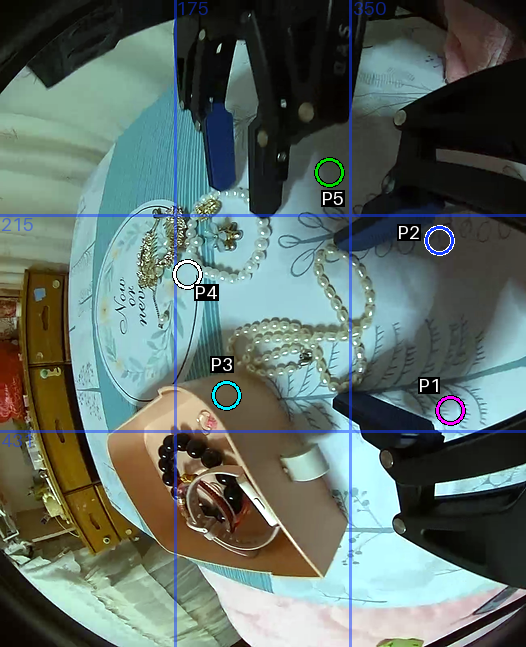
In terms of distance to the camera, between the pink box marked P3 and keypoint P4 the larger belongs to keypoint P4.
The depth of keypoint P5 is 0.126 meters.
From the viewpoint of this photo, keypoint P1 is 0.097 meters away.
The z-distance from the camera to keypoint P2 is 0.100 meters.
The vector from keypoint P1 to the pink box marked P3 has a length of 0.114 meters.
